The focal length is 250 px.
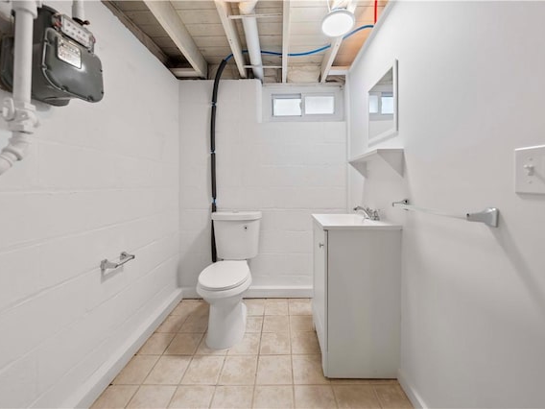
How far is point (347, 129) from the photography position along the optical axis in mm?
2386

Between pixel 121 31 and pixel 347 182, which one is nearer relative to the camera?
pixel 121 31

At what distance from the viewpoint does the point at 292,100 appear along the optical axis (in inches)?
104

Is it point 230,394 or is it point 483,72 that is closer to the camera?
point 483,72

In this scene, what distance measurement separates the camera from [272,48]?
7.41ft

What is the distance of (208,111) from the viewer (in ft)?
8.03

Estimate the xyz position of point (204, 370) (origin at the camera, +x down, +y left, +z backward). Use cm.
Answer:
(99, 40, -152)

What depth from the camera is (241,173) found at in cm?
247

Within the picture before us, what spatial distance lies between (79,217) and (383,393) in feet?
5.89

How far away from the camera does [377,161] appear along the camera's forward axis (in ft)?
5.58

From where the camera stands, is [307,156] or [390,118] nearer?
[390,118]

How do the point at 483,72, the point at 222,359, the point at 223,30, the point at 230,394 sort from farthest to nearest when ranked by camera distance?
the point at 223,30, the point at 222,359, the point at 230,394, the point at 483,72

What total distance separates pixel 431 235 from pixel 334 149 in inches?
59.6

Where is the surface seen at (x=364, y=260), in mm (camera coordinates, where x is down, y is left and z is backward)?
(309, -506, -1386)

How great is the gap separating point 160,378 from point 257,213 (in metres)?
1.36

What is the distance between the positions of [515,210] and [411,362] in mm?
985

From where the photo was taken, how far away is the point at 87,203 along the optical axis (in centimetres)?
131

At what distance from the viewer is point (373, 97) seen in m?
1.74

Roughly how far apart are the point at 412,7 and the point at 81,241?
6.49 feet

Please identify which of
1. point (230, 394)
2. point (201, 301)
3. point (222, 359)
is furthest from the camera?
point (201, 301)

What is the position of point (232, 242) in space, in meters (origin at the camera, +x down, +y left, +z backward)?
(0.34, 0.36, -2.30)

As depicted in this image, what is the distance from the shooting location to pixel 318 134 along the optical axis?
8.01 feet

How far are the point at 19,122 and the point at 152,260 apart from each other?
4.49 ft
